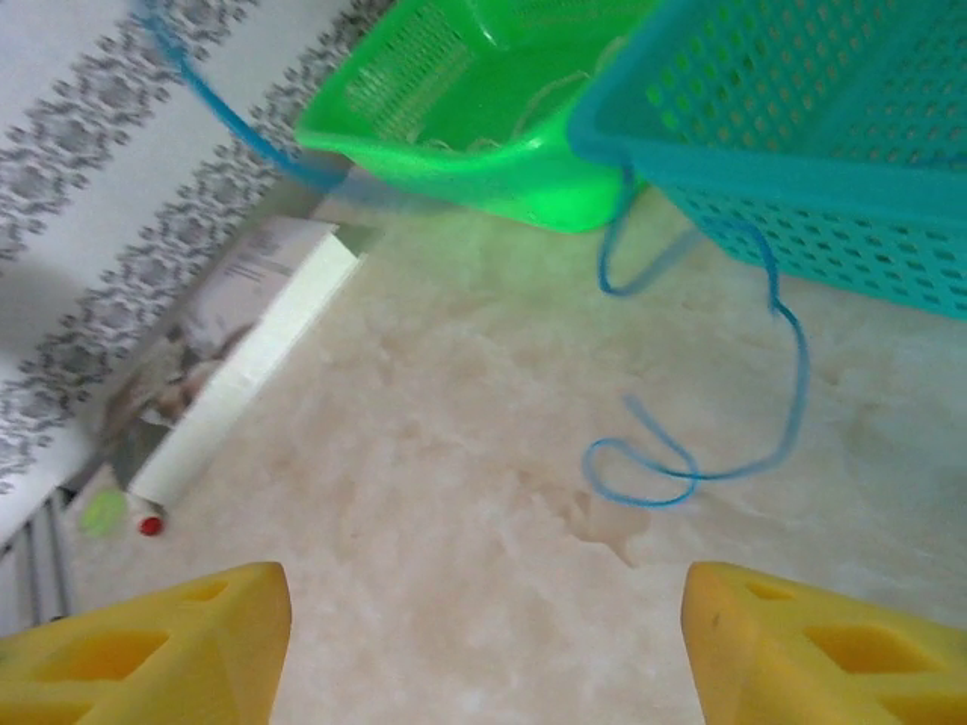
Where do I need to move, side to side and up and down, to be pointing at the teal basket located at (801, 120)?
[A] 162 mm to the left, 56 mm down [B] 162 mm to the left, 56 mm up [C] 162 mm to the right, 56 mm up [D] 162 mm to the right, 56 mm down
[C]
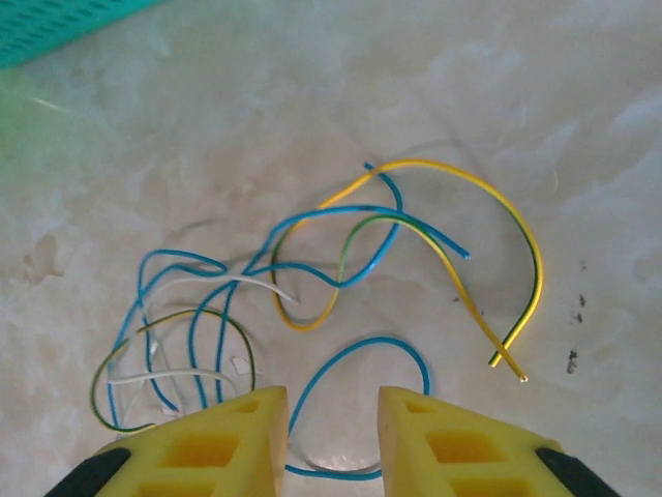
Where do I need to move, side to side and up and down, to be pointing at the teal basket located at (35, 26)?
[A] 139 mm to the right, 86 mm up [B] 139 mm to the left, 86 mm up [C] 139 mm to the right, 86 mm down [D] 139 mm to the left, 86 mm down
[B]
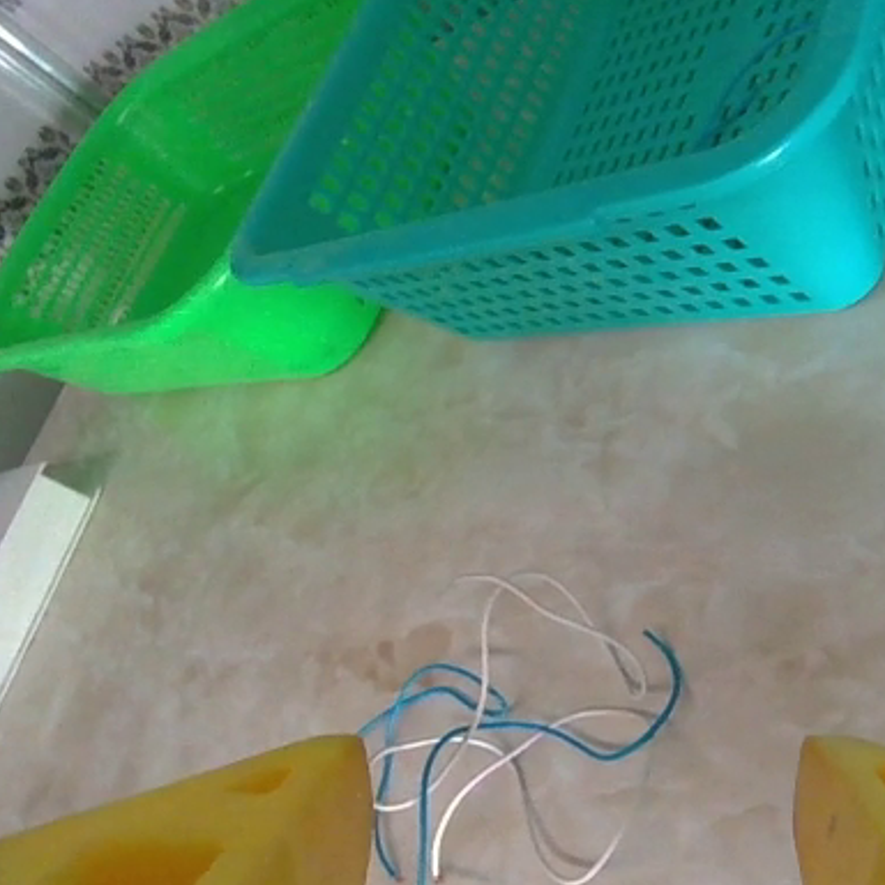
Where do I need to move, side to side and up and down, to be pointing at the teal basket located at (616, 100)?
[A] 19 mm to the right, 29 mm down [B] 19 mm to the right, 29 mm up
[B]
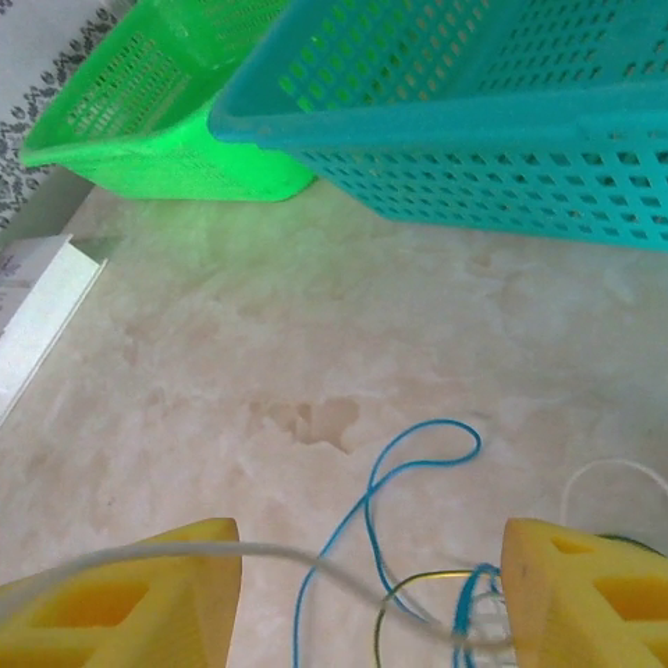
Where do I need to move, side to side and up and down, to be pointing at the teal basket located at (645, 124)?
[A] 62 mm to the left, 63 mm down [B] 62 mm to the right, 63 mm up [C] 62 mm to the left, 63 mm up [D] 62 mm to the right, 63 mm down
[B]
